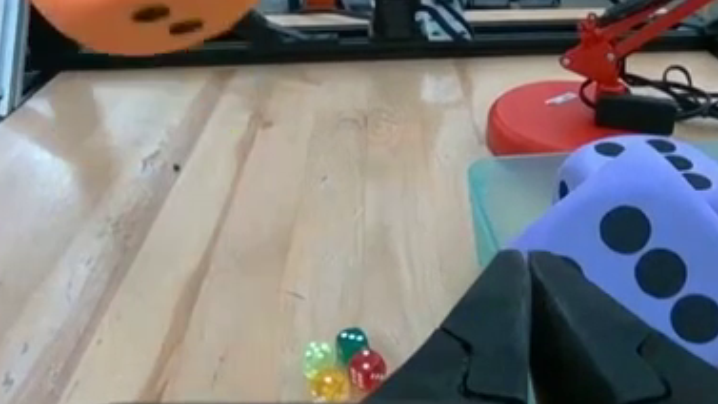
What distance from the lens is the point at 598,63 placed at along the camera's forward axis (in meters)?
0.464

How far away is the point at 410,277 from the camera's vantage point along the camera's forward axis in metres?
0.373

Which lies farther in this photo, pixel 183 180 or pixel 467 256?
pixel 183 180

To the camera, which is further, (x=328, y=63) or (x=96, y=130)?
(x=328, y=63)

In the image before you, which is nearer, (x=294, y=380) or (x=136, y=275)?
(x=294, y=380)

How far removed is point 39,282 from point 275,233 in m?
0.137

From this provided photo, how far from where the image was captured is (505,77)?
2.048 ft

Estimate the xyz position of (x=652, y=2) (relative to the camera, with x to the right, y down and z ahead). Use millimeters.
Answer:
(214, -145, 418)

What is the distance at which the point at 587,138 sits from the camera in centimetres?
44.7

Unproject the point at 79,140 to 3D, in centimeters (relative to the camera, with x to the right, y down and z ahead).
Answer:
(-23.1, -5.3, 56.3)

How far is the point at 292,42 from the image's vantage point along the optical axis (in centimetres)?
68.7

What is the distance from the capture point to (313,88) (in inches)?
24.74

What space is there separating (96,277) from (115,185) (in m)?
0.110

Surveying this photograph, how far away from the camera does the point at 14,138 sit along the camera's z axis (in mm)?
573

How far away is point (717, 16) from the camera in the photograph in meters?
0.656

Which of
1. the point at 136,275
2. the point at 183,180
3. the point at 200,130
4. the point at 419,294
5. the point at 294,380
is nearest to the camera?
the point at 294,380

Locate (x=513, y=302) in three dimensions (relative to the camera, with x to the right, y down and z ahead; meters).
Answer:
(0.021, 0.013, 0.081)

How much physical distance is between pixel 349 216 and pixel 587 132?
0.633ft

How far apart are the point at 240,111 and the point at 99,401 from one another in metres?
0.323

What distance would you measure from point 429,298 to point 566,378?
11.21 inches

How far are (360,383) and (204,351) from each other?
8.7cm

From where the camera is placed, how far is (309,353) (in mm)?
329

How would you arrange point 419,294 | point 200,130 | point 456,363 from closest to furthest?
point 456,363 < point 419,294 < point 200,130
